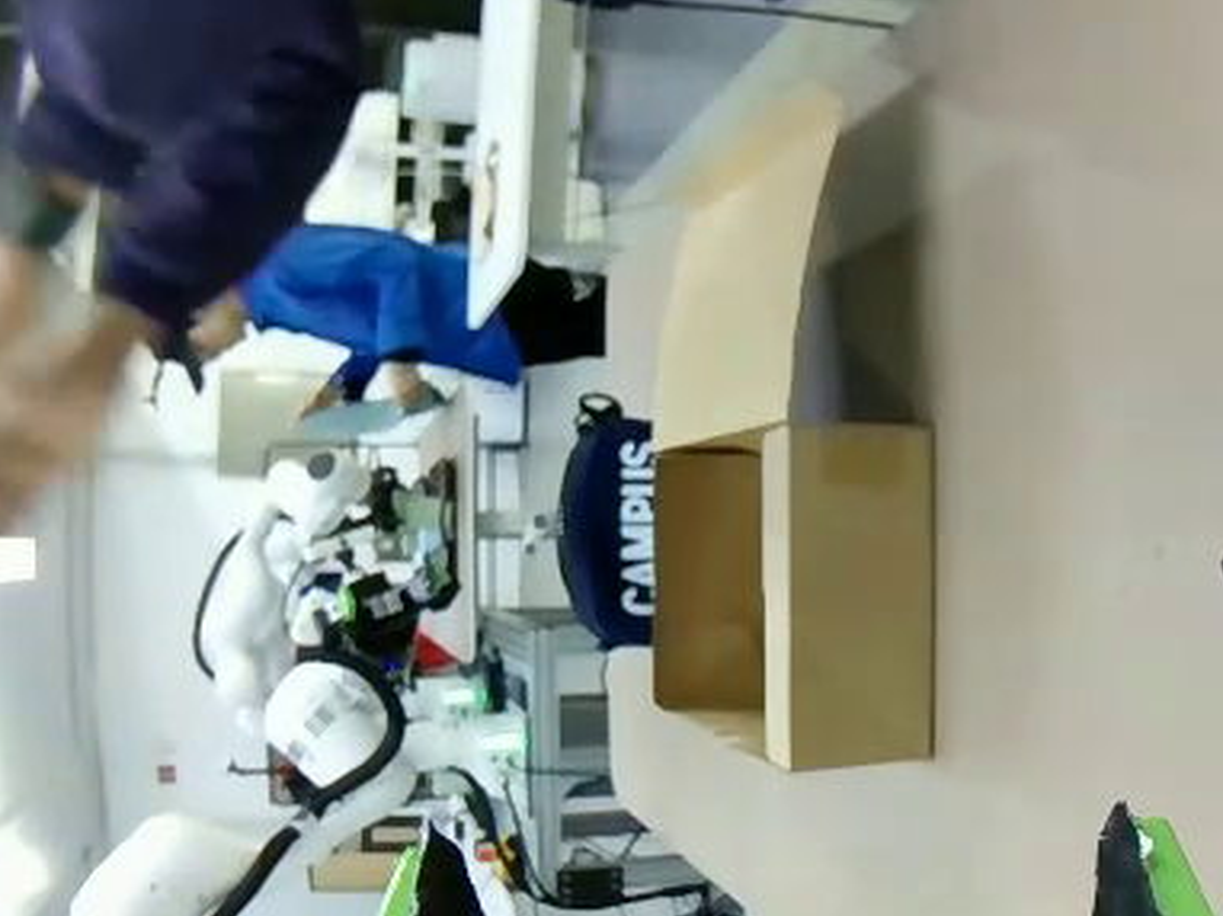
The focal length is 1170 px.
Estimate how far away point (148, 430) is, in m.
5.630
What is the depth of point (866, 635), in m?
0.605
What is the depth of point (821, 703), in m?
0.595
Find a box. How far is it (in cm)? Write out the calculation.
Position in the image: (798, 514)
Edge pixels: (793, 97), (793, 770)
Size in the image = 770 − 97 = 673 px
Actual size ≈ 37.1 cm
Depth = focal length × actual size ÷ size in the image = 1170 × 37.1 ÷ 673 = 64.5 cm
